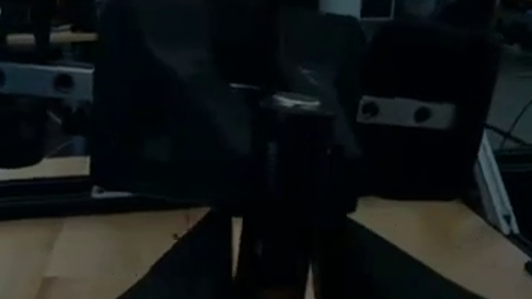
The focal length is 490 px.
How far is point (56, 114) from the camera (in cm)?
15.3
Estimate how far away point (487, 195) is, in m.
0.547
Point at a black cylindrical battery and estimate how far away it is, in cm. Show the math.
Position in the image: (284, 215)
Opposite edges: (243, 222), (315, 231)
Span in the image = √((315 − 243)² + (231 − 222)²) = 73 px
Physical span ≈ 1.3 cm
Distance from the camera = focal length × physical span / span in the image = 490 × 1.3 / 73 = 8.7 cm
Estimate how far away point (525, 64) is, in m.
3.908
